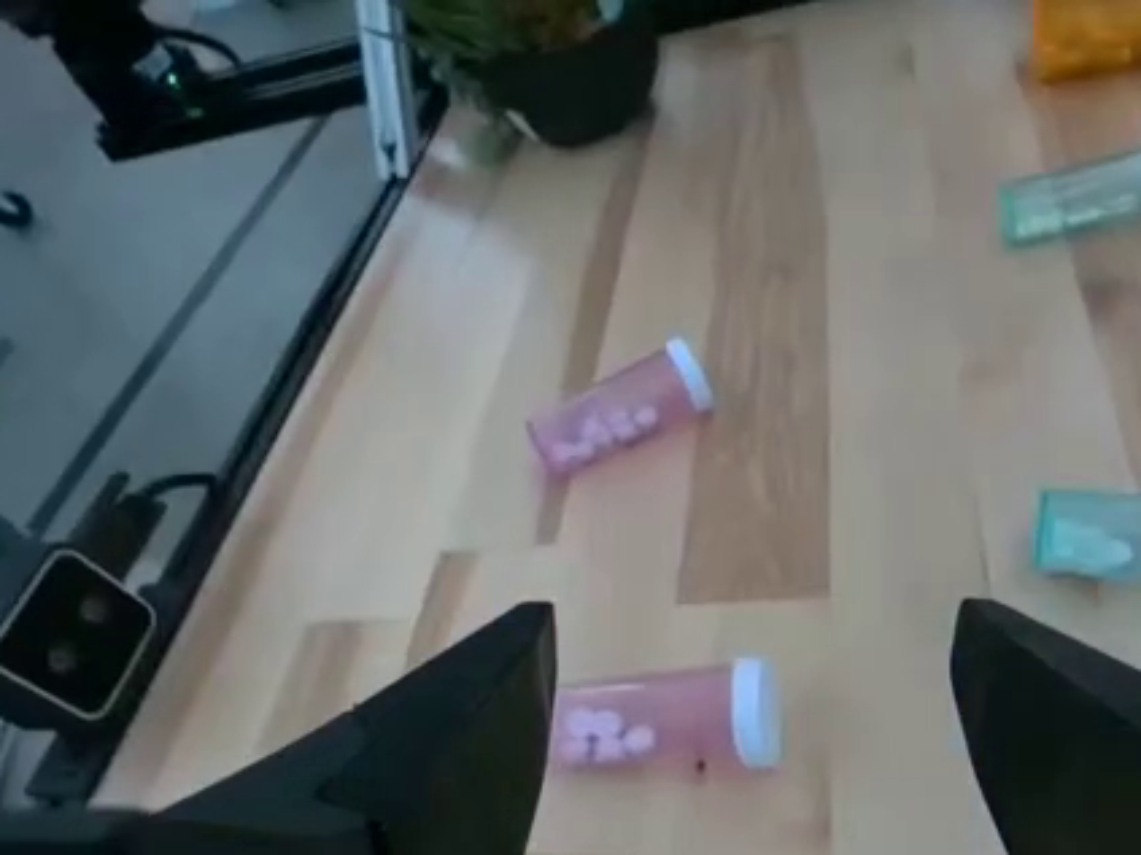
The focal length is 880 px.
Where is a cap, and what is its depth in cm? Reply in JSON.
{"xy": [753, 672], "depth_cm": 21.7}
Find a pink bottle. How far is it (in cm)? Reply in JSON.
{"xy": [656, 392], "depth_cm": 30.5}
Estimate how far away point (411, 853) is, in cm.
6.5
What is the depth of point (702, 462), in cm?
29.7
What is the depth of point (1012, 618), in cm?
9.8
